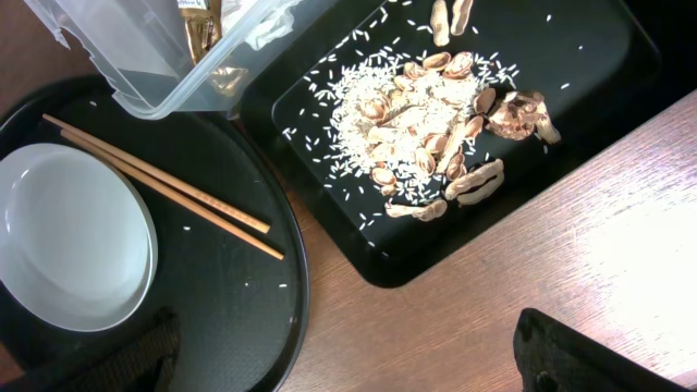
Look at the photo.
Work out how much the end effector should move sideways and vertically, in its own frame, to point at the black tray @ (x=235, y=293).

10.5 cm left / 15.2 cm down.

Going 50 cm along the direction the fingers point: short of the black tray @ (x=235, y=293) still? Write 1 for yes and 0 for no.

0

